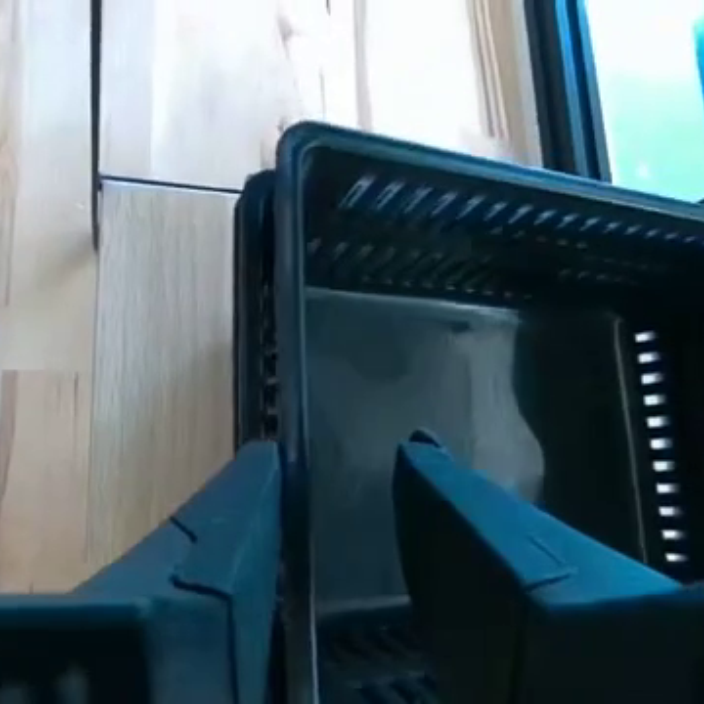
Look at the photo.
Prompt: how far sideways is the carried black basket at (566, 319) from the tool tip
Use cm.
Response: right 8.4

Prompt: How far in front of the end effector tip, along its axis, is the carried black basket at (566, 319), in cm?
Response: 10.4

